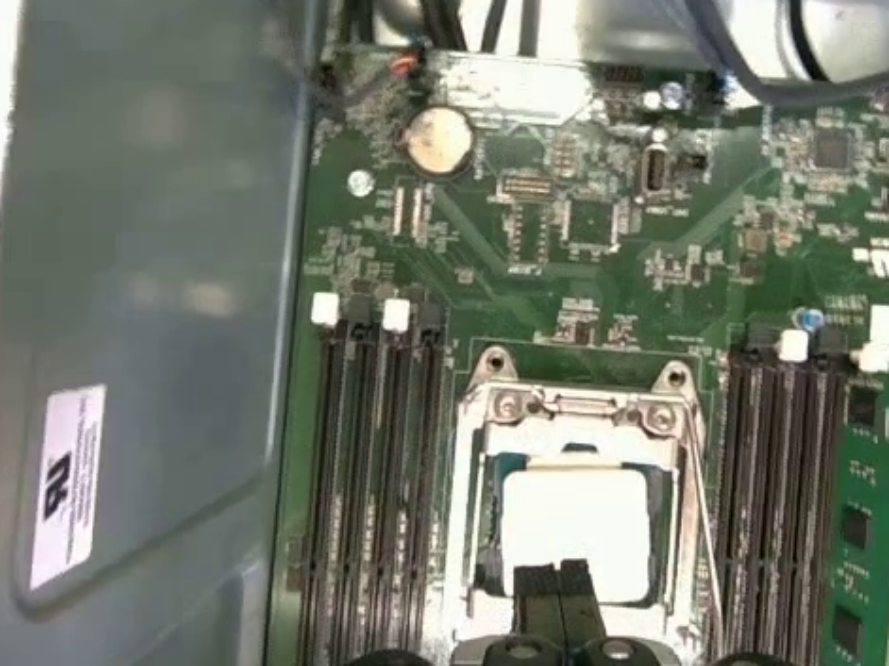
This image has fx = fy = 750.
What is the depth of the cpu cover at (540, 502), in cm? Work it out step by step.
Real span ≈ 8.0 cm
Edge pixels: (444, 494), (707, 516)
Span in the image = √((707 − 444)² + (516 − 494)²) = 264 px
Depth = focal length × real span ÷ span in the image = 750 × 8.0 ÷ 264 = 22.7 cm
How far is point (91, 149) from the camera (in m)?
0.116
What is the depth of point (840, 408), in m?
0.223
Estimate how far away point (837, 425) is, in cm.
22.3
